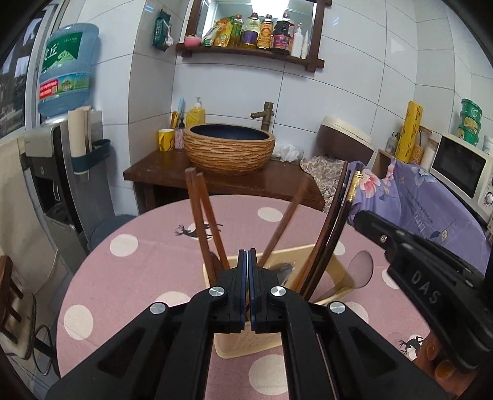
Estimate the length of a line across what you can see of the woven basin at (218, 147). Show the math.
Real span: about 32.9 cm
Edges: (184, 144), (271, 154)
Span in pixels = sqrt((271 - 184)^2 + (154 - 144)^2) = 88 px
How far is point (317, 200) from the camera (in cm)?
64.0
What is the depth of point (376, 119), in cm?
85.0
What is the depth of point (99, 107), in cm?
53.6
